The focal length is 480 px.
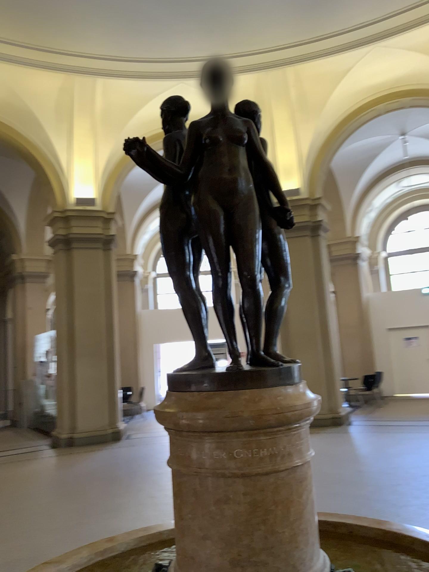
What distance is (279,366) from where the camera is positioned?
1411 mm

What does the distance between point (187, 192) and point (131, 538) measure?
1626mm

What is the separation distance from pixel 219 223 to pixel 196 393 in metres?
0.51

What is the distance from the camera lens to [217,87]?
1.48m

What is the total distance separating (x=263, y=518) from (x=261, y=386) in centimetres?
35

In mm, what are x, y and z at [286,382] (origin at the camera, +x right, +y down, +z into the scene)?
(207, 286, 1400)

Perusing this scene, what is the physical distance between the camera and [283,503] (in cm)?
133

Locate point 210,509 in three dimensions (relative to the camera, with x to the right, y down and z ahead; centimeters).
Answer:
(-1, 63, 133)

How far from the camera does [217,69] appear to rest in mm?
1492

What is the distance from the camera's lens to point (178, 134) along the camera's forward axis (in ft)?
5.35

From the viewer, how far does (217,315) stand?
4.84ft

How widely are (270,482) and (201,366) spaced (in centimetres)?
39

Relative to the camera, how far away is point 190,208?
162 centimetres

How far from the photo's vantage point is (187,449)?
139 cm

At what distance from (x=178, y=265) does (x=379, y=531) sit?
1.49 meters

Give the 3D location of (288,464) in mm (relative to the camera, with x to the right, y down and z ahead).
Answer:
(208, 514, 1362)

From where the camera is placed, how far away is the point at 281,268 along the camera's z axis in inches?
67.2
